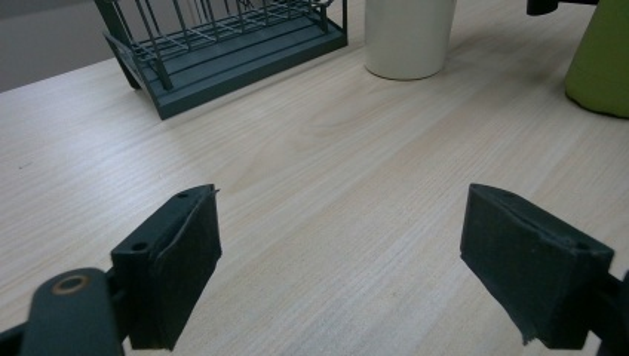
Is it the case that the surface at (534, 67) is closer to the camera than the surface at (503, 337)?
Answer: No.
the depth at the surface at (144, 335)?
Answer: 2.6 inches.
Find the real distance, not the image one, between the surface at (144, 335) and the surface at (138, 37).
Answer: 66.6 inches.
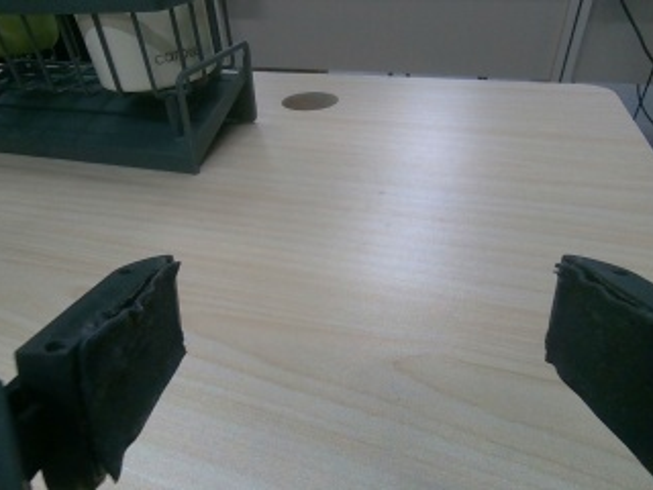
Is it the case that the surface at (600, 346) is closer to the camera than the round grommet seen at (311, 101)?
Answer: Yes.
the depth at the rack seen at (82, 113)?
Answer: 12.8 inches.
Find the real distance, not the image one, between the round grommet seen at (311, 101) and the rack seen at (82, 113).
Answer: 7.2 inches.
